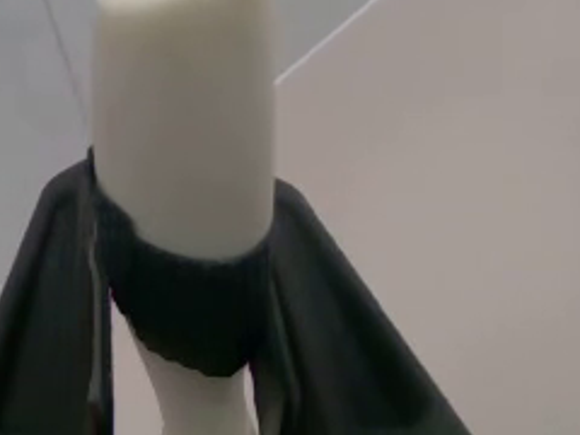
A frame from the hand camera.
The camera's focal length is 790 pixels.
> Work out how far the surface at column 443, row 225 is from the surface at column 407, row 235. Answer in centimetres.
3.2 centimetres
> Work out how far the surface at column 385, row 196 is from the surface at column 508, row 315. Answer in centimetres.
13.2 centimetres
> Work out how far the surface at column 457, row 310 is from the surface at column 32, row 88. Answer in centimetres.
35.8 centimetres
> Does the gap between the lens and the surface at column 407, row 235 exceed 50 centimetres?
Yes
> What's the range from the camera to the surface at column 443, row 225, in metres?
0.669 metres
